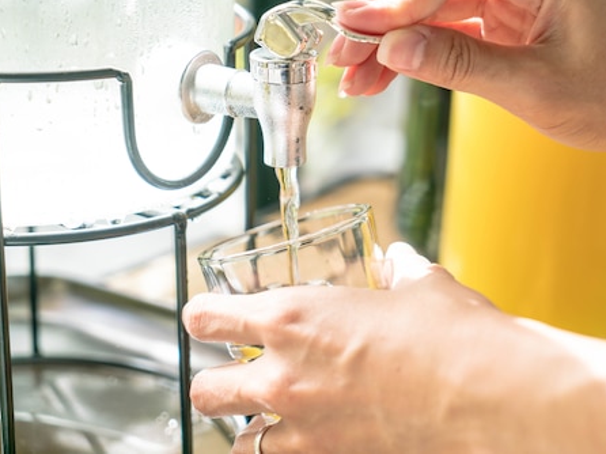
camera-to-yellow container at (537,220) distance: 42 inches
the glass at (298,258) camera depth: 30 inches
